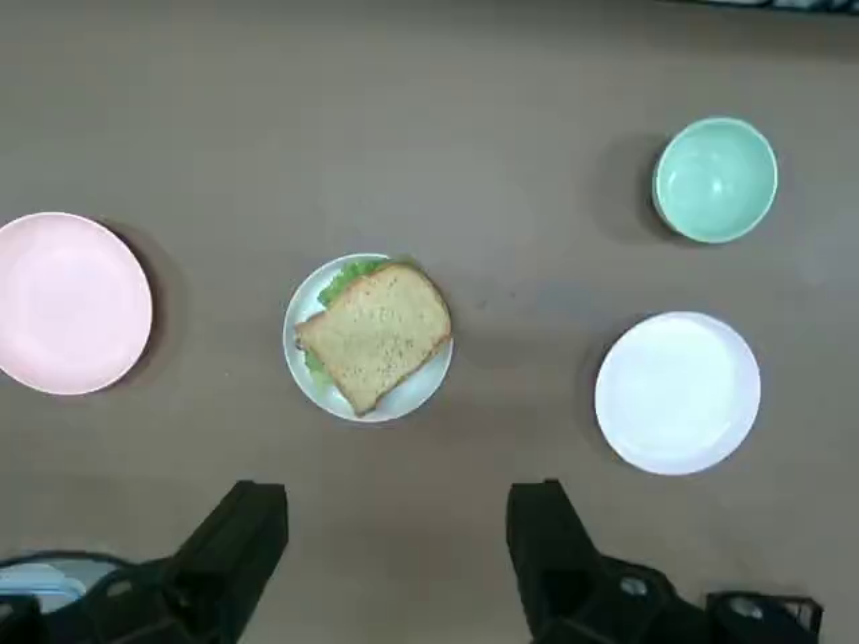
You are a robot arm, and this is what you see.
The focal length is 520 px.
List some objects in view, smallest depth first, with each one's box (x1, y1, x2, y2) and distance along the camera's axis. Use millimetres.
sandwich: [295, 260, 451, 416], 515 mm
mint green bowl: [654, 117, 777, 244], 550 mm
white plate: [283, 254, 454, 423], 579 mm
pink plate: [0, 212, 152, 394], 580 mm
white plate: [595, 311, 761, 475], 585 mm

